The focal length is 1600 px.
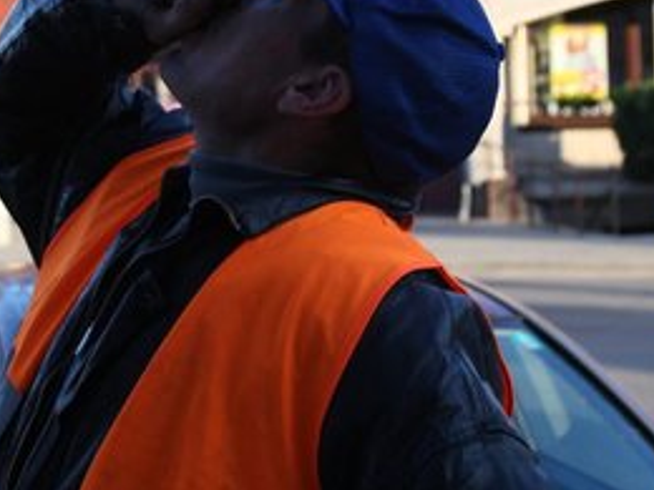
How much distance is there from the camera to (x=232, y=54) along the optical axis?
70.5 inches

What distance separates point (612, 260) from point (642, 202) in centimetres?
375

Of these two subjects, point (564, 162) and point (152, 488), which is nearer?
point (152, 488)

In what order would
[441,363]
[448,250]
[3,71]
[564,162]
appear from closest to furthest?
1. [441,363]
2. [3,71]
3. [448,250]
4. [564,162]

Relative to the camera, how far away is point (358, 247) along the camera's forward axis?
160 cm

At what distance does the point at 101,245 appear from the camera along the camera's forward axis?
6.76 feet

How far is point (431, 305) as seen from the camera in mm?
1539

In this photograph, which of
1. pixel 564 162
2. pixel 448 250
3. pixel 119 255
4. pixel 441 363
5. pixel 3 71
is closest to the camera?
pixel 441 363

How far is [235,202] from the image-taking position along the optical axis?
1.70 m

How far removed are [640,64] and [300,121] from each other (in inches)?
845

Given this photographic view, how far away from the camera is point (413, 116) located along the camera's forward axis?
1.68 meters

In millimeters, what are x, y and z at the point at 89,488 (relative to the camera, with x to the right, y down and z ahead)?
(-237, 242, 1597)

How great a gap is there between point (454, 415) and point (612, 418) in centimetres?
224

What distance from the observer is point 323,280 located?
1552 mm

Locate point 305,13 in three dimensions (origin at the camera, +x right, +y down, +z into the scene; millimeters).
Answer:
(-23, -252, 1734)

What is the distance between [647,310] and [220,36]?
1165cm

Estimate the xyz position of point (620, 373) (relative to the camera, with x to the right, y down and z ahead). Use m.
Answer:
(1.76, 0.77, 9.90)

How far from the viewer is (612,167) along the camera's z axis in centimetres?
2209

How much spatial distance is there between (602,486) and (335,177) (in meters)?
1.82

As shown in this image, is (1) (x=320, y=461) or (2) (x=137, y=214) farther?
(2) (x=137, y=214)

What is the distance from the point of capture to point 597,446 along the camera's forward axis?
11.6 ft

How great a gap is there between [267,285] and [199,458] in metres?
0.18

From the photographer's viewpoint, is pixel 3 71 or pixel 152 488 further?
pixel 3 71
